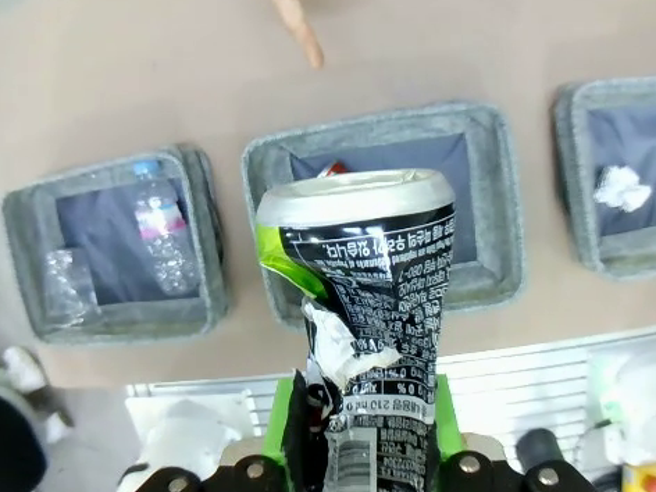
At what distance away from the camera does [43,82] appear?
2.015 ft

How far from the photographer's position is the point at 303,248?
4.74 inches

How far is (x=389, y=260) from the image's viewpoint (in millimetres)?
118

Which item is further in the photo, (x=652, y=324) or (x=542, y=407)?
(x=542, y=407)

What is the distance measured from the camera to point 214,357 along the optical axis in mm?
673

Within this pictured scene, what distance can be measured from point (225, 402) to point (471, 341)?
17.82 inches

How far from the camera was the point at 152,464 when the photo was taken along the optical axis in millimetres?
682

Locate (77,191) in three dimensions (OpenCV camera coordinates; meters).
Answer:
(-0.343, -0.079, 0.629)

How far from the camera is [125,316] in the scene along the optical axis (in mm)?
664

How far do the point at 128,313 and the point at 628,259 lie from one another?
66.4 centimetres

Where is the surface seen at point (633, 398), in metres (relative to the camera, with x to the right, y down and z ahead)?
(0.492, 0.238, 0.679)

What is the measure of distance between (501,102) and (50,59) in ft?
1.984

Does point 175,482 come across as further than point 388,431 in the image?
No

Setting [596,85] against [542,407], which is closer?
[596,85]

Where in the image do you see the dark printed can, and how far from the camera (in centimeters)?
(366,364), 12.4 centimeters

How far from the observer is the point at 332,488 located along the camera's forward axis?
12.4 centimetres

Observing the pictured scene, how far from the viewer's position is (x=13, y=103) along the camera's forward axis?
0.626 metres

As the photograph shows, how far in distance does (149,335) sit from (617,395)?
2.413ft
